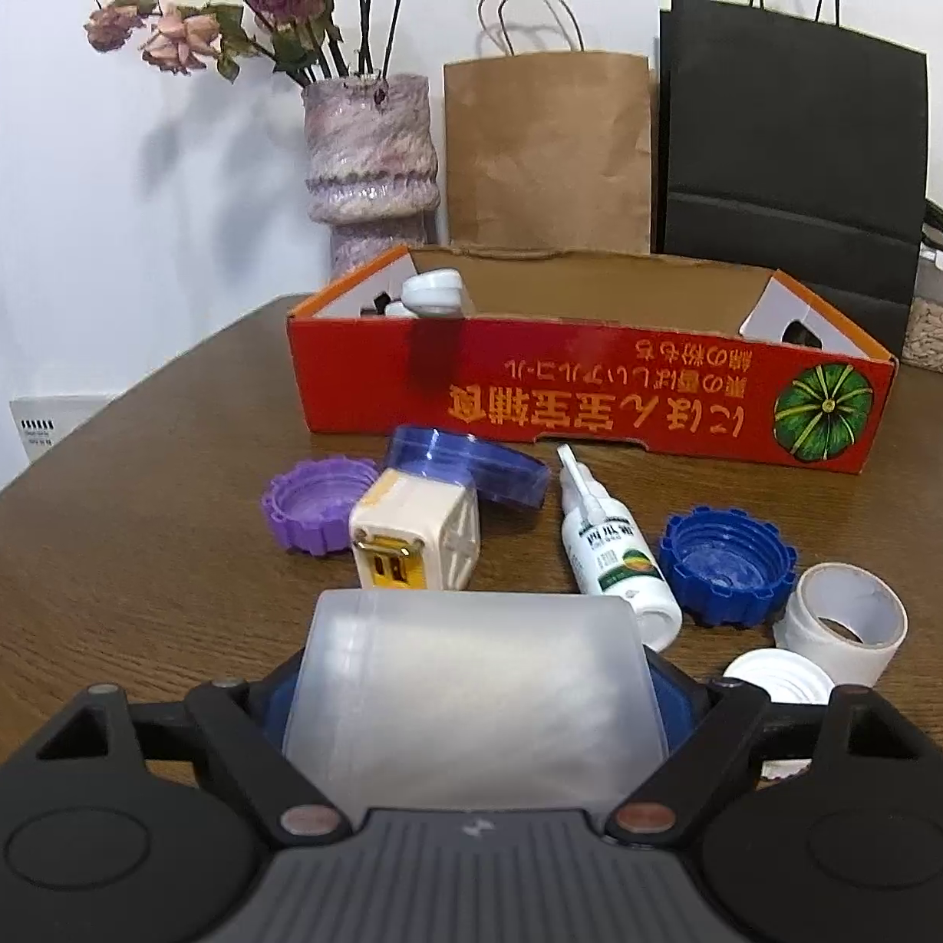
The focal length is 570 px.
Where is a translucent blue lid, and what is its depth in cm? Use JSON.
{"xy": [484, 469], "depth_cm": 20.4}
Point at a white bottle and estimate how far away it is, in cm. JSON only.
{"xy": [611, 549], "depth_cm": 18.5}
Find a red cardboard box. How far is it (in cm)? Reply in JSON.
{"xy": [591, 400], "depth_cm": 27.6}
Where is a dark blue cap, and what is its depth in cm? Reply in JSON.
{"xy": [727, 565], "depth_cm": 20.2}
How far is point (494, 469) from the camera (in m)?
0.20
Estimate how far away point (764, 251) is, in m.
0.42
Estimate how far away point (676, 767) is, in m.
0.07
